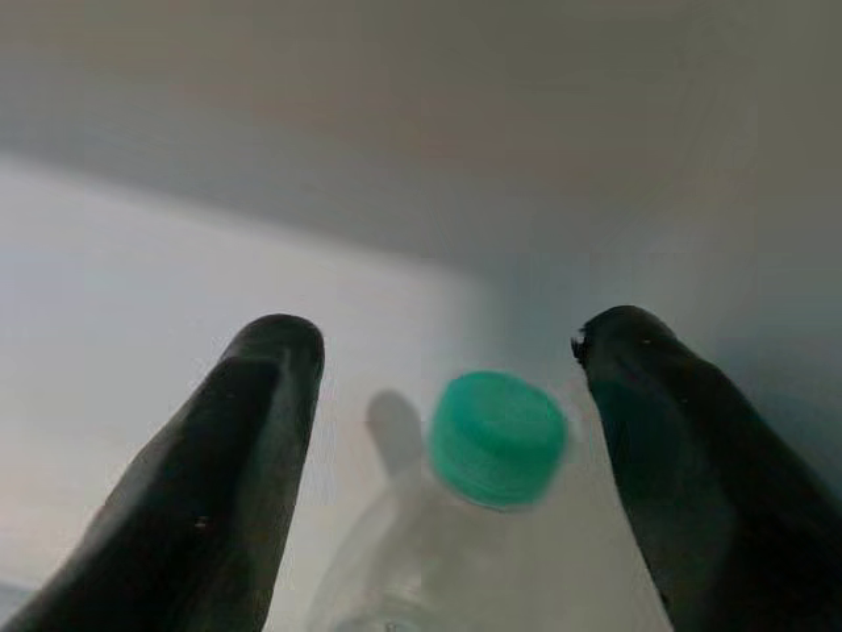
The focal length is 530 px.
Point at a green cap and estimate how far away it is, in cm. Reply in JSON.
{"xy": [497, 440], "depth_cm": 9.9}
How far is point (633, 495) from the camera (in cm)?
8.2
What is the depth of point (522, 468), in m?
0.099
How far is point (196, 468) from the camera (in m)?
0.060
